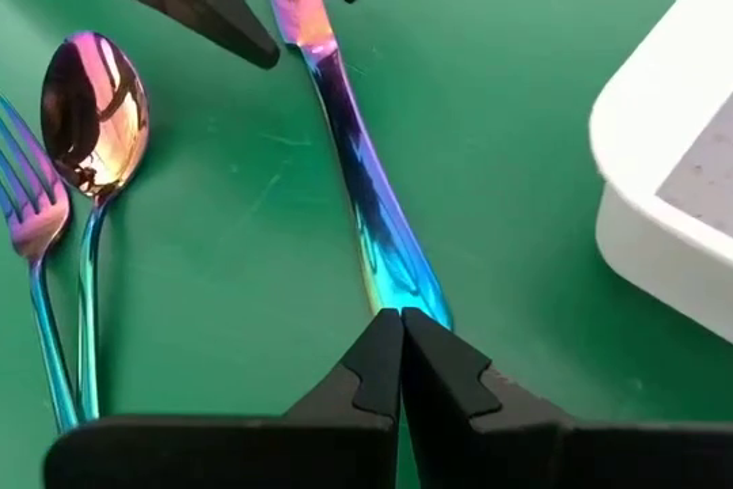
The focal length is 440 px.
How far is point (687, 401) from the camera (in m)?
0.097
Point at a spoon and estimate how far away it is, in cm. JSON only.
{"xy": [94, 101], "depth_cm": 15.6}
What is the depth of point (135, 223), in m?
0.150
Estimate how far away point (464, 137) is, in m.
0.137
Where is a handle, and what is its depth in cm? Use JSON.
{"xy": [402, 284], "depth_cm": 12.0}
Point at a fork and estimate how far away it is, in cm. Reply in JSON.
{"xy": [34, 209], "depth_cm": 16.0}
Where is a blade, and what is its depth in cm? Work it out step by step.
Position in the image: (303, 38)
Opposite edges: (278, 23), (329, 23)
Size in pixels = 329 - 278 = 51 px
Actual size ≈ 2.0 cm
Distance = focal length * actual size / size in pixels = 440 * 2.0 / 51 = 17.3 cm
